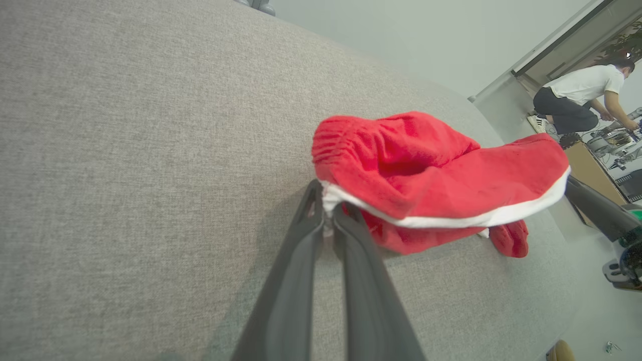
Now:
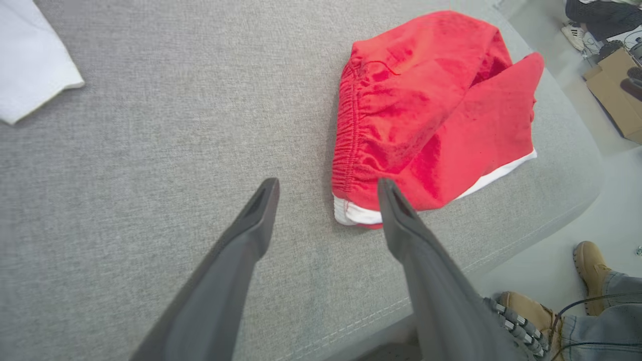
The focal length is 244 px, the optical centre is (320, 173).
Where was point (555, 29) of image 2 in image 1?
[522, 117]
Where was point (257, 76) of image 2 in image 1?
[212, 202]
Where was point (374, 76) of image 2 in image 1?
moved
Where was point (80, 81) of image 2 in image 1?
out of view
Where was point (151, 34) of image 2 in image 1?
[80, 138]
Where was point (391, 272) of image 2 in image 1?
out of view
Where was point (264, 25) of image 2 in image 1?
[235, 130]
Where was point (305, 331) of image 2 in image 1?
out of view
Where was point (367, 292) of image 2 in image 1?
out of view
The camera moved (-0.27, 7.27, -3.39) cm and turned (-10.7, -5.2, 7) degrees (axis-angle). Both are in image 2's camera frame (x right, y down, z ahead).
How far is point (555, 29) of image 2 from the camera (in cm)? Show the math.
Same point in image 1: (522, 117)
Lens distortion: too large to triangulate
Depth ≈ 229.6 cm
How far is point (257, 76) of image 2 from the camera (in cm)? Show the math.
Same point in image 1: (212, 202)
Lens distortion: small
Corrected for the turn = (212, 202) rotated by (10.7, 5.2, -7) degrees = (240, 167)
Parallax in y = 167 - 76 = 91 px
Pixels from centre = 167 - 173 = -6 px
Depth = (focal length · move down - pixels from centre · move ahead) / parallax = (244 · 7.27 - (-6) · (-3.39)) / 91 = (1773.88 - 20.34) / 91 = 1753.54 / 91 = 19.3 cm
